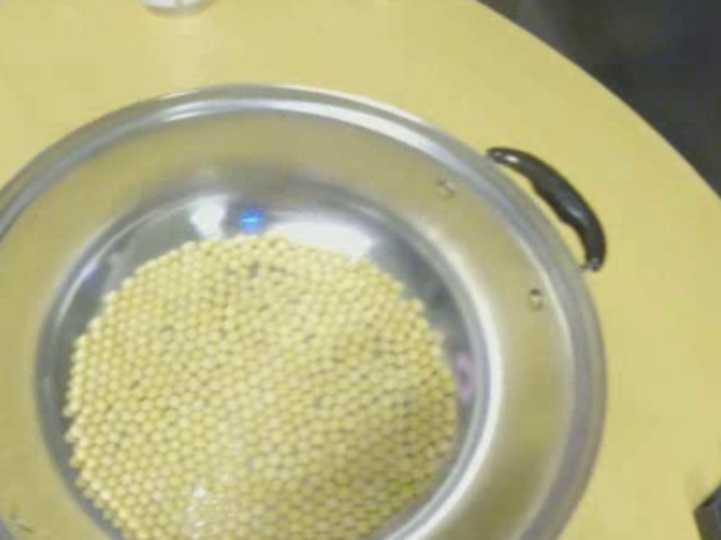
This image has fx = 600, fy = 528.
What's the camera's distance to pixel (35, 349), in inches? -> 9.7 inches
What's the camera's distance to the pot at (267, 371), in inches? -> 10.9 inches
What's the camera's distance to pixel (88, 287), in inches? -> 10.9 inches
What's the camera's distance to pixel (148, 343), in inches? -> 10.9 inches
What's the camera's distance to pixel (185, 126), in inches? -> 10.9 inches
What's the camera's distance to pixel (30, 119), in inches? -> 14.7 inches
